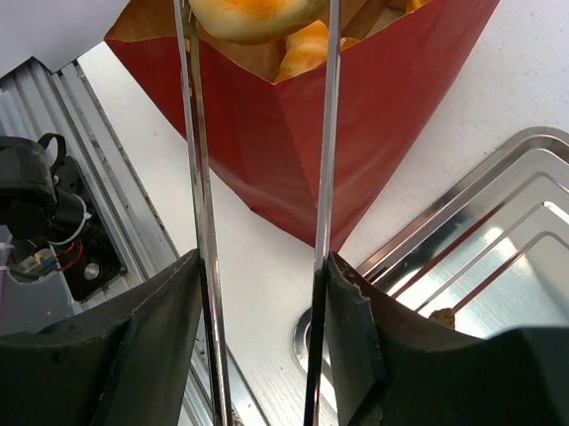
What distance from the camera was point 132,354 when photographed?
0.252ft

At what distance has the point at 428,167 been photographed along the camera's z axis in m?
0.419

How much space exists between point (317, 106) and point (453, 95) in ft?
1.044

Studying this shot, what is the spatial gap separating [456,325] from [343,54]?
293 mm

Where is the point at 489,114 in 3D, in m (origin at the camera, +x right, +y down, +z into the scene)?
(0.224, -0.108, 0.425)

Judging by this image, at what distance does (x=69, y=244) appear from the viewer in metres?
0.462

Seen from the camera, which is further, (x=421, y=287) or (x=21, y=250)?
(x=21, y=250)

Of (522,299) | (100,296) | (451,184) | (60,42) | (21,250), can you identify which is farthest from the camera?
(60,42)

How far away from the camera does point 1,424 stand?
46mm

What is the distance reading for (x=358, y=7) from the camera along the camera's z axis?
0.434 meters

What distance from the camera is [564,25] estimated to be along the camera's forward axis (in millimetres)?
443

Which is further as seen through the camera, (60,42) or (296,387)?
(60,42)

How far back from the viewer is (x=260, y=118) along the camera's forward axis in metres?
0.201

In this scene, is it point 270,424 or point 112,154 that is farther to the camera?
point 112,154

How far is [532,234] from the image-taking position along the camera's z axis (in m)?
0.373

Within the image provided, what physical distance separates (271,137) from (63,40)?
0.576 m

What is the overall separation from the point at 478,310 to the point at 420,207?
11.5cm

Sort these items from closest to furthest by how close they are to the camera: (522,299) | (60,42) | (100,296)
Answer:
(522,299) → (100,296) → (60,42)

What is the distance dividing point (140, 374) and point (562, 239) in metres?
0.409

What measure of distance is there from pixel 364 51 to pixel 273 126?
0.186 ft

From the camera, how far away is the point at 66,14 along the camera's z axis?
58.4 centimetres

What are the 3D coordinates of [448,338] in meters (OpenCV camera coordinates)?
(0.030, 0.023, 0.070)

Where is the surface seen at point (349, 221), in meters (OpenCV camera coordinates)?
(0.060, 0.008, 0.362)
